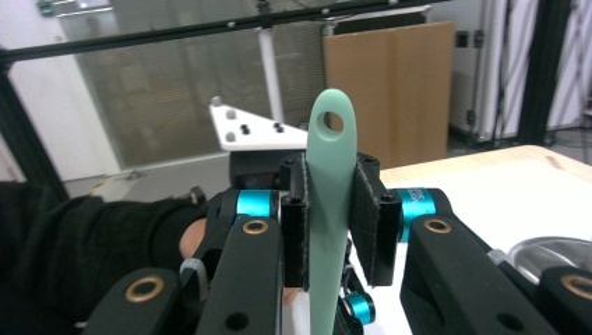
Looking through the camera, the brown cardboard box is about 180.6 centimetres away.
